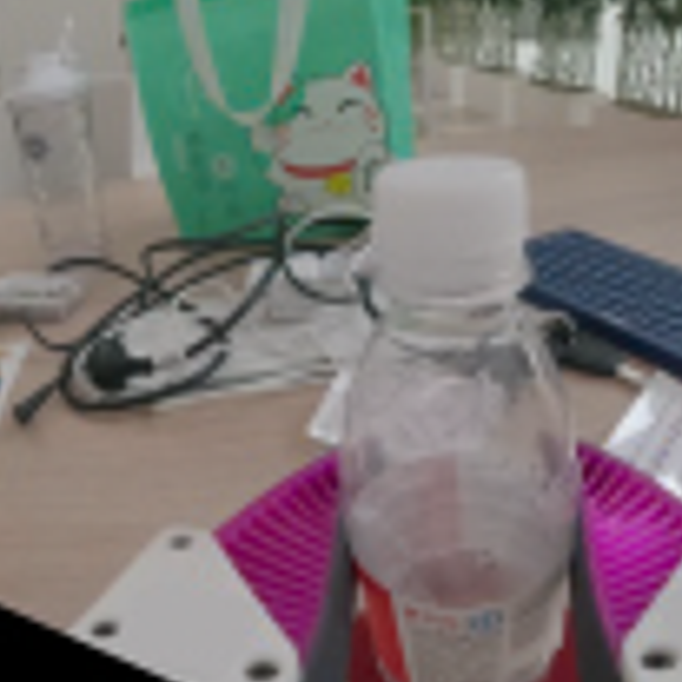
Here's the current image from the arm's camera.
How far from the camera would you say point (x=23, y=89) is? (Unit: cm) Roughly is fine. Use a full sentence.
From the lens, point (x=23, y=89) is about 43 centimetres away.

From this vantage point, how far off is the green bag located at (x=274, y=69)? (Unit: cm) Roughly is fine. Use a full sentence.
In this image, the depth of the green bag located at (x=274, y=69) is roughly 45 centimetres.

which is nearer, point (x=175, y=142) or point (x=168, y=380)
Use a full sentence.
Depth-wise, of point (x=175, y=142) and point (x=168, y=380), the nearer is point (x=168, y=380).

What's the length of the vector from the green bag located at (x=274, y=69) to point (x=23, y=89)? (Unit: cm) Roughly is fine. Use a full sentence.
The green bag located at (x=274, y=69) and point (x=23, y=89) are 24 centimetres apart.

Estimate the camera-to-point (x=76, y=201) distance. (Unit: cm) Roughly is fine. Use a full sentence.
The camera is separated from point (x=76, y=201) by 50 centimetres.

